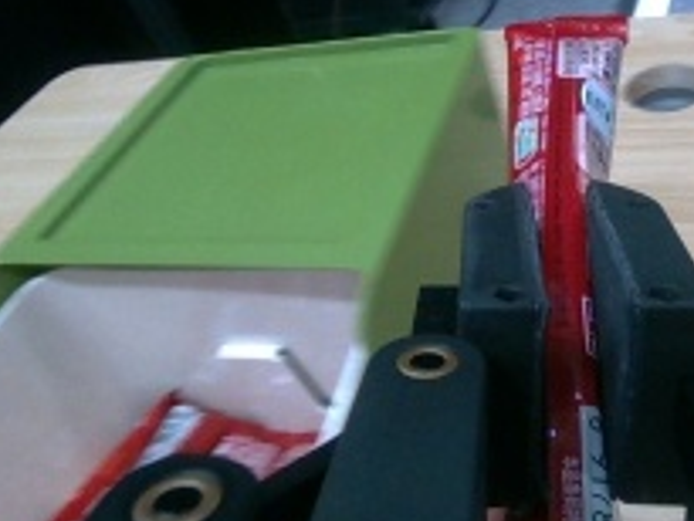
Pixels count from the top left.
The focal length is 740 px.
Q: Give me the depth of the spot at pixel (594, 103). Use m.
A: 0.120m.
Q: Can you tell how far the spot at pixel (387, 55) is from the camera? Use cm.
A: 27.5cm.
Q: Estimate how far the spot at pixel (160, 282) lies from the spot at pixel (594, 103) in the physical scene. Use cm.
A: 16.4cm.
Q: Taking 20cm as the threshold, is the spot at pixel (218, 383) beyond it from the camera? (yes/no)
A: Yes.
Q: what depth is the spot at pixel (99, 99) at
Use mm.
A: 652mm.
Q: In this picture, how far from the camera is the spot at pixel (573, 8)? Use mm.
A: 1671mm.
